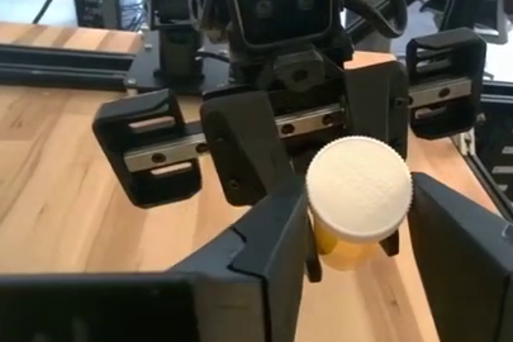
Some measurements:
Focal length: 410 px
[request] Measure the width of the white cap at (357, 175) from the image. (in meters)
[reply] 0.024 meters.
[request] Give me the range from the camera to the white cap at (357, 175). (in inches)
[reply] 3.7 inches.
